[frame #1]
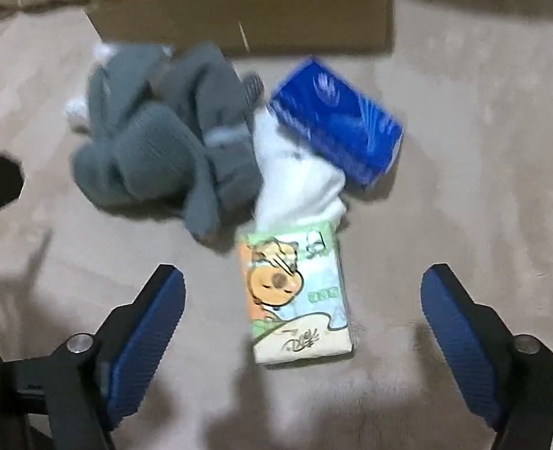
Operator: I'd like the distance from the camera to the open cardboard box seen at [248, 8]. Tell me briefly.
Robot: Looks like 0.238 metres.
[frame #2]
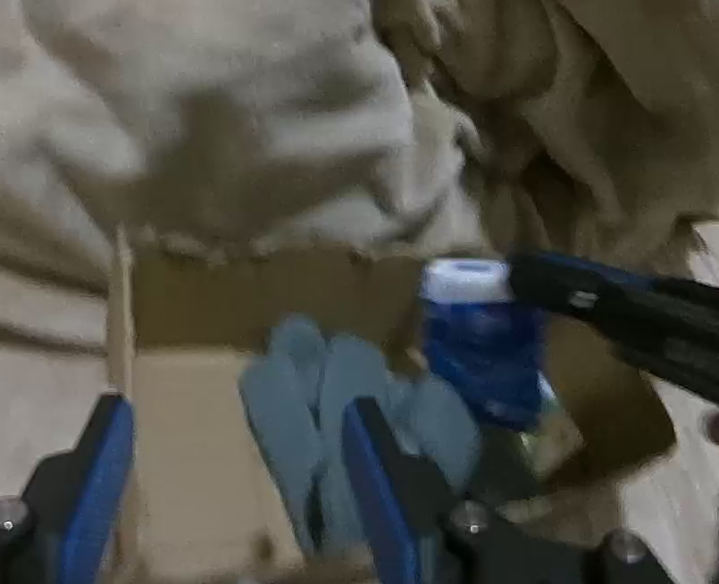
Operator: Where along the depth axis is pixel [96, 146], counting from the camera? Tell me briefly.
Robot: Pixel [96, 146] sits about 0.178 metres away.
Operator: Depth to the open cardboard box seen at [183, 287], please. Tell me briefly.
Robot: It's roughly 0.209 metres from the lens.
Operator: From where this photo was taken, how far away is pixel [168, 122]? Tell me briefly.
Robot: Close to 0.177 metres.
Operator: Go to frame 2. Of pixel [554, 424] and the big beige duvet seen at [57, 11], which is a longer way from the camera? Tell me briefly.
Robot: That's pixel [554, 424].
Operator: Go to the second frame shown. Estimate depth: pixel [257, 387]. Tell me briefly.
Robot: About 0.231 metres.
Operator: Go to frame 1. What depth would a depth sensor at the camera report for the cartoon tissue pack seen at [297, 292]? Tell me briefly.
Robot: Maybe 0.167 metres.
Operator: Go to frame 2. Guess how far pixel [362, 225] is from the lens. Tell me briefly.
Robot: Approximately 0.237 metres.
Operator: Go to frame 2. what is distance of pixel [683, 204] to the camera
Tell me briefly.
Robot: Estimated at 0.310 metres.
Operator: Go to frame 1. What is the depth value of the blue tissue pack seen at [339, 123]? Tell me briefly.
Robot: Looks like 0.190 metres.
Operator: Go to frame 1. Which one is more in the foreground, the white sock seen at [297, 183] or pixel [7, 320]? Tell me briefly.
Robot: It looks like the white sock seen at [297, 183] is nearer.
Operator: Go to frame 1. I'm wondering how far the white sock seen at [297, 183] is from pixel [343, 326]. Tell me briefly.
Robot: About 0.075 metres.
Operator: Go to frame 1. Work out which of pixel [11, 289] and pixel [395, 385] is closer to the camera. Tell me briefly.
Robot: Pixel [395, 385], I think.
